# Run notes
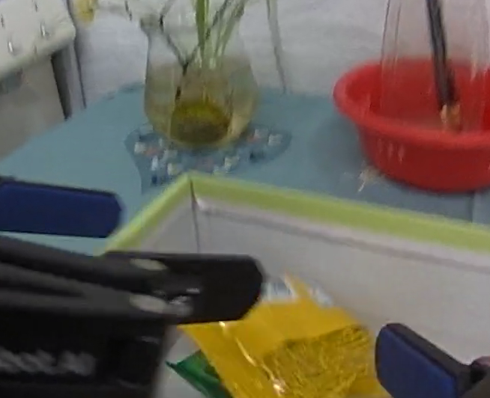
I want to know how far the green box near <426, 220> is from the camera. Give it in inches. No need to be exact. 10 inches
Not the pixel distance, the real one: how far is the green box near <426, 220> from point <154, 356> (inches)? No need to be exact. 7 inches
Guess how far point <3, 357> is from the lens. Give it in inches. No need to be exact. 3 inches
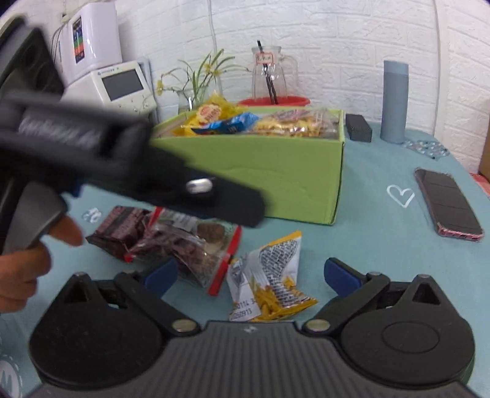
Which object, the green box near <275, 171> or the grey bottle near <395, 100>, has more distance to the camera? The grey bottle
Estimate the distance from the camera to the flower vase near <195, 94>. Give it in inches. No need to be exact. 23 inches
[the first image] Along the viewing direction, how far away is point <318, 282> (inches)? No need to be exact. 11 inches
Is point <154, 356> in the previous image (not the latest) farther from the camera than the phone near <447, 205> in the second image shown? No
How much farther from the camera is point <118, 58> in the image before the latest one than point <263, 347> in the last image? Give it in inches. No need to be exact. 26 inches
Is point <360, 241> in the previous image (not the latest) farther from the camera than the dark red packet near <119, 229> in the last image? Yes
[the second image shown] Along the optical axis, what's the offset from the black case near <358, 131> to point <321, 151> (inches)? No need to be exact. -9 inches
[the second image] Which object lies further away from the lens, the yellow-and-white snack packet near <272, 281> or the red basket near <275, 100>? The red basket
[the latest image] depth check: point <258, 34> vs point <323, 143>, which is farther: Point <258, 34>
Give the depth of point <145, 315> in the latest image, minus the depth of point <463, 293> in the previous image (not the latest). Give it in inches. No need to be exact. -8 inches
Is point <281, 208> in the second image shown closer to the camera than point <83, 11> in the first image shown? Yes
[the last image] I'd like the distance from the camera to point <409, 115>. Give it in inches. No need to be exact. 20 inches
